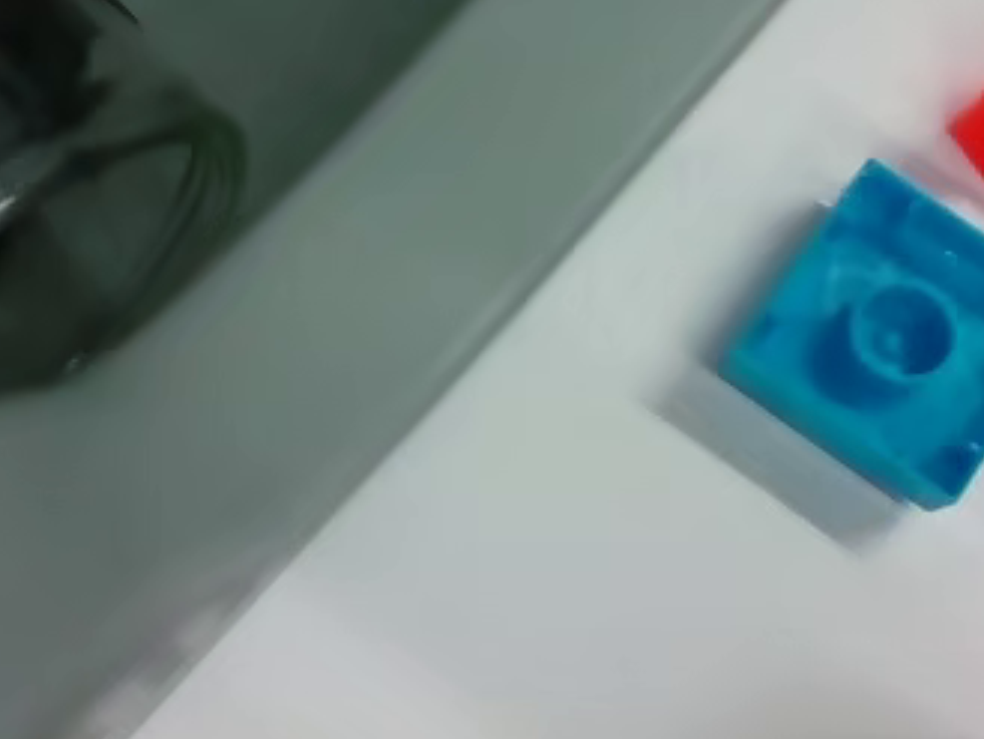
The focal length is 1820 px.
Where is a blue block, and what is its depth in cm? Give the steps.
Pixel: (907, 333)
Endpoints: (826, 451), (977, 228)
Size in pixels = √((977 - 826)² + (451 - 228)²) = 269 px
Physical size ≈ 3.4 cm
Distance = focal length · physical size / size in pixels = 1820 · 3.4 / 269 = 23.0 cm
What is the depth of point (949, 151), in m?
0.246
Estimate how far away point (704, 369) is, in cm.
23.8
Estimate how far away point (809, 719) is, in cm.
22.6
